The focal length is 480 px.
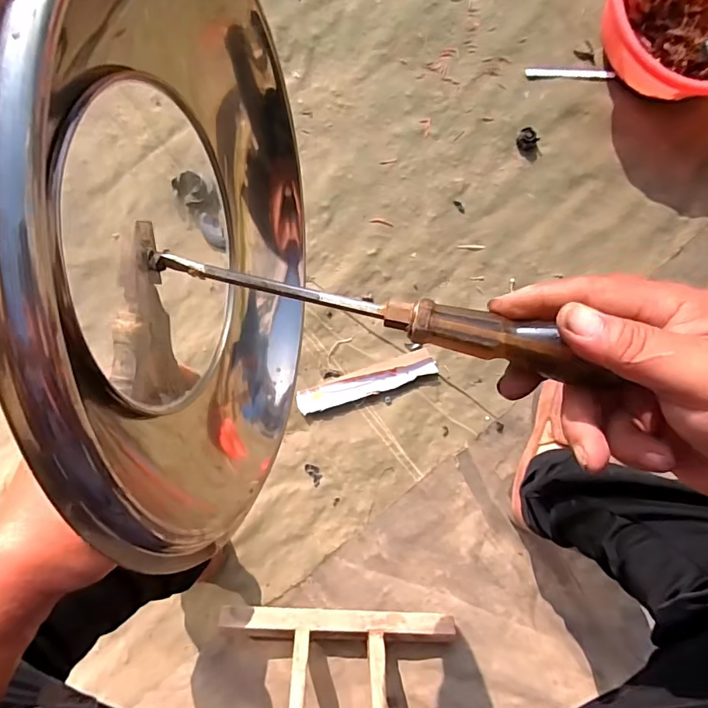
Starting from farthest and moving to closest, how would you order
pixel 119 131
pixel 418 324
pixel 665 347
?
pixel 119 131 → pixel 418 324 → pixel 665 347

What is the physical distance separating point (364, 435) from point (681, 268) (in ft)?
1.724

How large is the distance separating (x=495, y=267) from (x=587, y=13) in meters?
0.401

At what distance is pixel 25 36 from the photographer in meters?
0.110

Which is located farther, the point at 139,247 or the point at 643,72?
the point at 643,72

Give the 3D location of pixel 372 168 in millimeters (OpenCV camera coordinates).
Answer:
(27, -272, 702)

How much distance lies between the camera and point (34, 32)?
0.366ft

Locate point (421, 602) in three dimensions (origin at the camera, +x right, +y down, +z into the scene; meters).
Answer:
(0.096, 0.355, 0.684)

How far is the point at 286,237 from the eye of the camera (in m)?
0.327

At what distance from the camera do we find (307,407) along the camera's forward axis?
687 mm

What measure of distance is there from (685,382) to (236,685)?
0.718m

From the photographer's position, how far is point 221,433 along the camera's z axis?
235 millimetres

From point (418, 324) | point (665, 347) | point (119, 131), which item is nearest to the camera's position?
point (665, 347)

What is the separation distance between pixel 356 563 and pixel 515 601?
0.235m

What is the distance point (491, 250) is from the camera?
710 mm

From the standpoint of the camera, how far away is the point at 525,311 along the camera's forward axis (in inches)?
8.89

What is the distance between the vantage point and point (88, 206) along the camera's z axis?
0.645 m

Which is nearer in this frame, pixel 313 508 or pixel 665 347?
pixel 665 347

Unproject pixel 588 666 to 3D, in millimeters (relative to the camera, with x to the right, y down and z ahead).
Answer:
(339, 451, 692)

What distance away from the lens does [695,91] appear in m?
0.680

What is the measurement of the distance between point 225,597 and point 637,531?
542mm

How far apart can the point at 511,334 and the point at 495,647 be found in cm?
64.7

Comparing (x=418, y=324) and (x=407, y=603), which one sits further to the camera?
(x=407, y=603)
